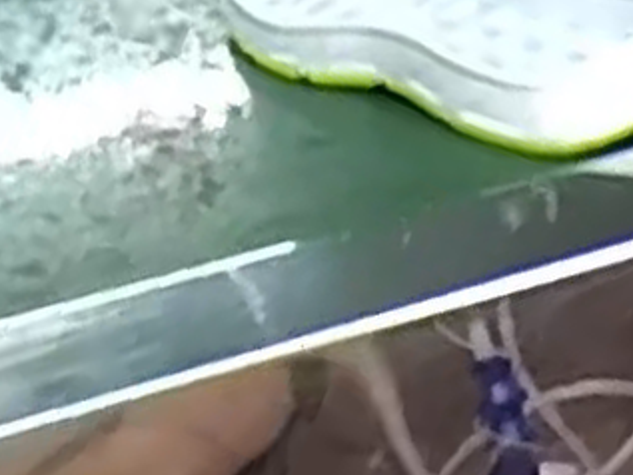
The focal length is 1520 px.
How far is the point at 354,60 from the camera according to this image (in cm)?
43.2

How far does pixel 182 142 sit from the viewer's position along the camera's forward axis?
422 millimetres

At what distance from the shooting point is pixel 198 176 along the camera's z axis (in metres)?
0.40

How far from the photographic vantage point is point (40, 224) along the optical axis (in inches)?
15.25

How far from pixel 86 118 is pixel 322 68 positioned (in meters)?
0.07

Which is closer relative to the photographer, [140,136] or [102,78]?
[140,136]

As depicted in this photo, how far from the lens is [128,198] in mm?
396

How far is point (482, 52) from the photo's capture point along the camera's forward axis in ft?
1.38

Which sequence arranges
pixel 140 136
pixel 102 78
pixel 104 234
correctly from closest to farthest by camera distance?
pixel 104 234 → pixel 140 136 → pixel 102 78

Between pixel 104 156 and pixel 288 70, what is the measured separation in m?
0.07

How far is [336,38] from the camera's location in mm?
436

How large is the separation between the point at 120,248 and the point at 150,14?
0.17 m

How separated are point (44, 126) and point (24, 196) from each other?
0.155ft

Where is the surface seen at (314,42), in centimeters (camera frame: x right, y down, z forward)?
(-0.1, -5.7, 44.1)

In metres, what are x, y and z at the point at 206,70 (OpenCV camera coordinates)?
(-0.034, -0.051, 0.470)

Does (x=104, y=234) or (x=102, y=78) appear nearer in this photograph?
(x=104, y=234)

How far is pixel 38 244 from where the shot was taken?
0.38m

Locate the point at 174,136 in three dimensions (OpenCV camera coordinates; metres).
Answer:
(-0.039, -0.028, 0.427)

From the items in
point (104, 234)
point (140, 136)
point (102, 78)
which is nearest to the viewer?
point (104, 234)

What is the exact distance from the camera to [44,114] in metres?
0.45

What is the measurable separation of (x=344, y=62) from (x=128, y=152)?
0.218 ft

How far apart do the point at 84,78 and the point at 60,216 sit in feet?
0.31
